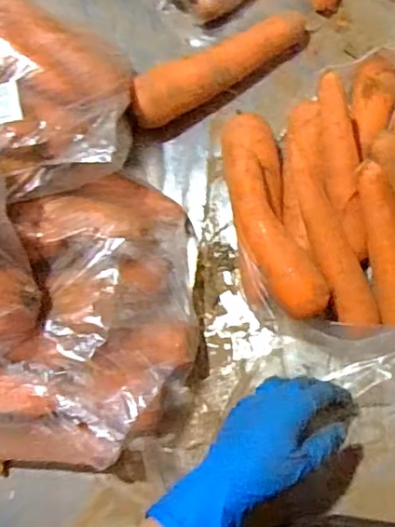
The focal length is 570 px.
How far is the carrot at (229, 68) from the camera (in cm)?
58.1
